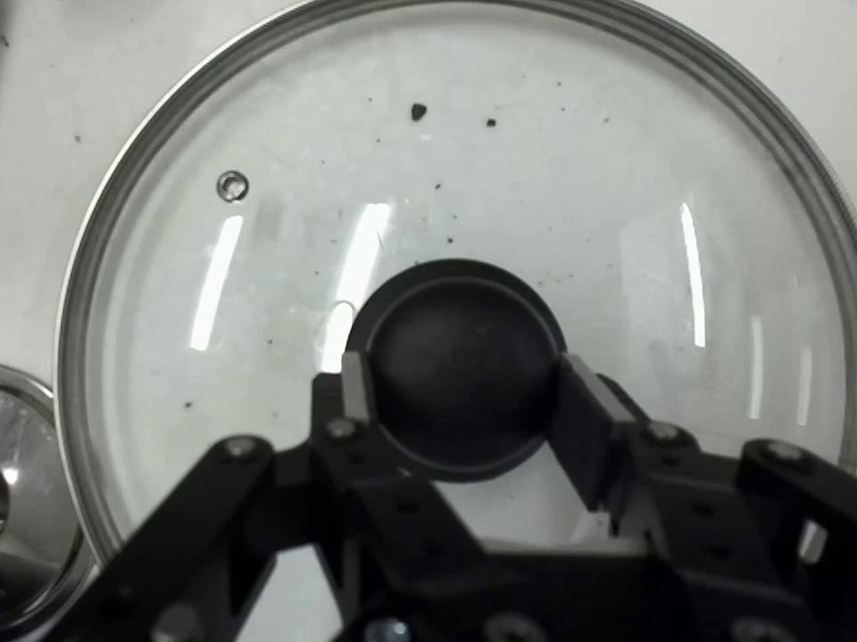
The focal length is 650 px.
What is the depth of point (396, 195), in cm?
21.6
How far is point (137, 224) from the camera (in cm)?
22.4
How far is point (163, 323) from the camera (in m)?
0.223
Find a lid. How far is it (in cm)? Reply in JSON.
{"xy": [535, 136], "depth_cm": 21.2}
